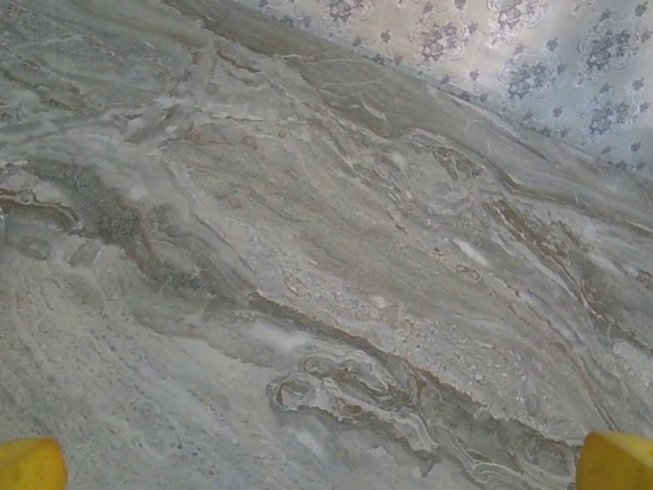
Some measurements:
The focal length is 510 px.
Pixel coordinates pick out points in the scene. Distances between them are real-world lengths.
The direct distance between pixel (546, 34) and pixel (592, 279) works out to 29.0 centimeters.
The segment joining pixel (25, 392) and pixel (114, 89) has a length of 25.4 centimeters.
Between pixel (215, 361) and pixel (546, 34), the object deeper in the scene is pixel (546, 34).
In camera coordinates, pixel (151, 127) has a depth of 38.5 centimeters.
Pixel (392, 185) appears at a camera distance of 44.5 centimeters.
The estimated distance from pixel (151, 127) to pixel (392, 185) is 20.1 centimeters.
